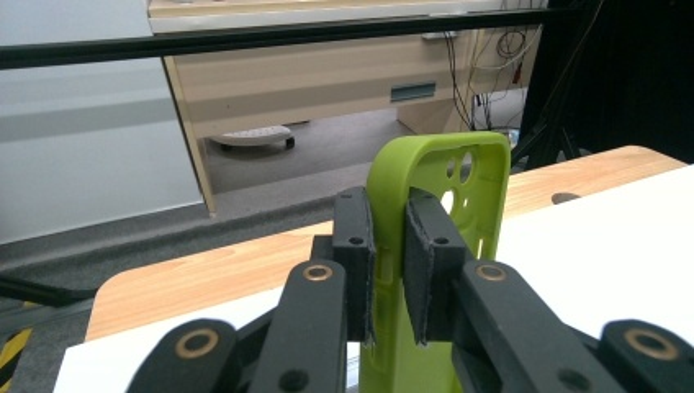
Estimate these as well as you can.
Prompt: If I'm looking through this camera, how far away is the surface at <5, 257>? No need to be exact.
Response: 1.2 m

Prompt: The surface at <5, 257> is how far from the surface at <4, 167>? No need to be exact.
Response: 0.4 m

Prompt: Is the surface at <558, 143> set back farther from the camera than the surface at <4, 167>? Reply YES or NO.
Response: YES

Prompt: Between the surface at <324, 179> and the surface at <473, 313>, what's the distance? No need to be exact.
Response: 1.6 m

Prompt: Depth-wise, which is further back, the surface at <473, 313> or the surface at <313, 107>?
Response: The surface at <313, 107>

